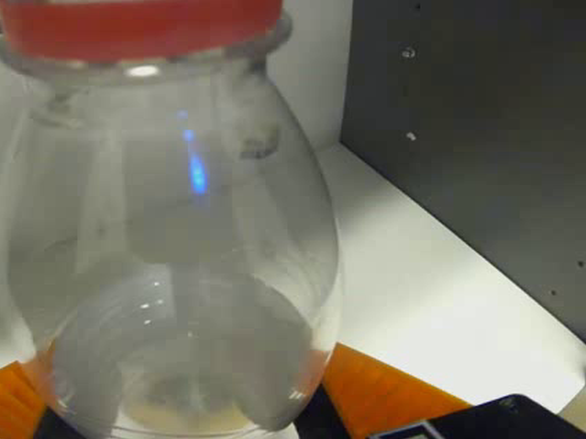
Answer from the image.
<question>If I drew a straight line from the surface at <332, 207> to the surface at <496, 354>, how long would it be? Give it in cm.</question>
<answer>approximately 15.6 cm</answer>
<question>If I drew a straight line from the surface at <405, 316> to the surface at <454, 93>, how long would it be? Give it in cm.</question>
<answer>approximately 14.4 cm</answer>
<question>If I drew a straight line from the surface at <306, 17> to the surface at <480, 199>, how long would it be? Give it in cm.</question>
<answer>approximately 16.5 cm</answer>
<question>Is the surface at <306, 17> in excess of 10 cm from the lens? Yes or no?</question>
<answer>yes</answer>
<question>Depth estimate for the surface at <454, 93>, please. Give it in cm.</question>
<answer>approximately 23.1 cm</answer>
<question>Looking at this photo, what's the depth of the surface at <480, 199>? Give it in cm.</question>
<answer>approximately 25.4 cm</answer>
